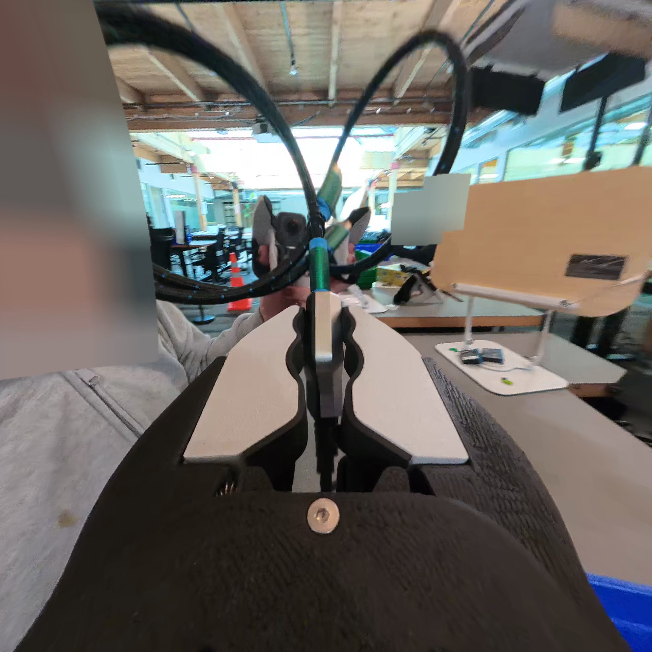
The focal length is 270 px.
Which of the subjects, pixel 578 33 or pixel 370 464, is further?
pixel 578 33

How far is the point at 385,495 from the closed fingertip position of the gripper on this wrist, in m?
0.101

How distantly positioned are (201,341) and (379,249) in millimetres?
320

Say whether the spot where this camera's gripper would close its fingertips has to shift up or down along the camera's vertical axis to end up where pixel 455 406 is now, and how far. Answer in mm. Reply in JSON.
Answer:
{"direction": "down", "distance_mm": 31}

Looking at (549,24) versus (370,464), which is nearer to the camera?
(370,464)

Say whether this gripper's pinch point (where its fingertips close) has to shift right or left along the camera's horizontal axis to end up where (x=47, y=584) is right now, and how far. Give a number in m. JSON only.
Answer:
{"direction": "left", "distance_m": 0.178}

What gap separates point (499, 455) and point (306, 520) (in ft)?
0.153

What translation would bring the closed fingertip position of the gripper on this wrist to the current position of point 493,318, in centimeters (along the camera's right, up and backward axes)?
(47.5, 1.3, -63.1)

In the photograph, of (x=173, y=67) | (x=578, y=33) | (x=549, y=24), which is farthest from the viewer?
(x=173, y=67)

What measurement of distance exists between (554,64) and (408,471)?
963 mm

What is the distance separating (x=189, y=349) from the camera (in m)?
0.394

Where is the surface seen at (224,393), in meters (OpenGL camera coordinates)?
(-0.030, -0.020, -0.080)

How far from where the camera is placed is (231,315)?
3.292m

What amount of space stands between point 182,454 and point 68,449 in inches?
9.19

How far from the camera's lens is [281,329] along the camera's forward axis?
10.8 centimetres

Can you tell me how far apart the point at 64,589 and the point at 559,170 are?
22.118 ft

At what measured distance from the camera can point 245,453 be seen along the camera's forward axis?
0.064 metres

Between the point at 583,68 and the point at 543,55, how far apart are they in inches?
4.51

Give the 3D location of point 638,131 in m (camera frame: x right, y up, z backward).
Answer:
(4.440, 2.756, -3.885)

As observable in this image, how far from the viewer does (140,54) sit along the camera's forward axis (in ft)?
12.636

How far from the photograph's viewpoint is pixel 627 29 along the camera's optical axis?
469mm

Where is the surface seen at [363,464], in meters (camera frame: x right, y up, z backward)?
(0.010, -0.038, -0.075)

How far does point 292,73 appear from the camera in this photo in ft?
14.210

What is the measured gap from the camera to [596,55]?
57.7cm

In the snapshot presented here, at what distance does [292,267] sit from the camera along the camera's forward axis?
0.159m

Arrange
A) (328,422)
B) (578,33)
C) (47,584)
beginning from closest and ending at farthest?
(328,422)
(47,584)
(578,33)

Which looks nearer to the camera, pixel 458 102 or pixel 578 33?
pixel 458 102
